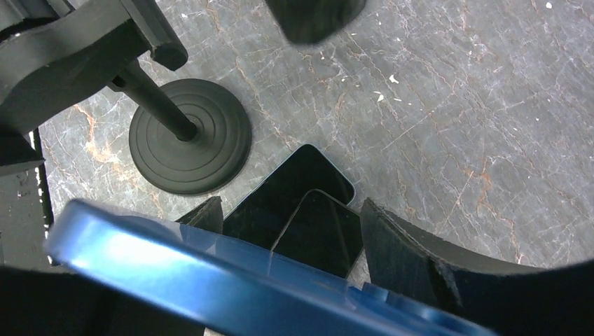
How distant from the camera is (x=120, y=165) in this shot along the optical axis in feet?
0.94

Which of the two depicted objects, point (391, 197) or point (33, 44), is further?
point (391, 197)

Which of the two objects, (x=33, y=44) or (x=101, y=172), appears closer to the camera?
(x=33, y=44)

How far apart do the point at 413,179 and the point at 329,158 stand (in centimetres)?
8.4

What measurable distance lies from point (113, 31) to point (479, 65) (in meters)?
0.34

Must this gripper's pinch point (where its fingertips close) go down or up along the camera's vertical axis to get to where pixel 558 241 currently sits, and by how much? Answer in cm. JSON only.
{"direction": "down", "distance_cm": 5.4}

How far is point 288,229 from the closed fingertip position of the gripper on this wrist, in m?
0.13

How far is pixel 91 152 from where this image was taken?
286 millimetres

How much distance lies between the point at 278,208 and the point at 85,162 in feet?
0.62

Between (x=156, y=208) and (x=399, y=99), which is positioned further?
(x=399, y=99)

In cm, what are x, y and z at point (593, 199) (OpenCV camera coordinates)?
(29.6, 3.1, 29.8)

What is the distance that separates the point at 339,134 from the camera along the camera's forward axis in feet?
0.98

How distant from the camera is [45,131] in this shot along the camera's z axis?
288 millimetres

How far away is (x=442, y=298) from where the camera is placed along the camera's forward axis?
6.8 cm

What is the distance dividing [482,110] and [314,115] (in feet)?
0.57

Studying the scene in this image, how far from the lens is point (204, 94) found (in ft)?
0.95

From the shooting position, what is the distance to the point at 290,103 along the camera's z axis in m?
0.30

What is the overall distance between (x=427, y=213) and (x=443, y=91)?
127 millimetres

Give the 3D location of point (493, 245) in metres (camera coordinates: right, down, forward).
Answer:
(0.189, 0.073, 0.287)

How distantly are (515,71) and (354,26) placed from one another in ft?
0.58

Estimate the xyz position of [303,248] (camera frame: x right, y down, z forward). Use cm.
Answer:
(0.7, 7.2, 27.4)

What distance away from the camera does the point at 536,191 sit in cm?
29.7

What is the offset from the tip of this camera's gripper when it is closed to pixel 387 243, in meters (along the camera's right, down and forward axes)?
(0.034, 0.010, -0.042)

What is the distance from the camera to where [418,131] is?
30.3cm

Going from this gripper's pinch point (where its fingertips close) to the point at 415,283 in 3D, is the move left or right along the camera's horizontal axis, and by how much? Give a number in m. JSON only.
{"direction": "right", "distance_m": 0.035}
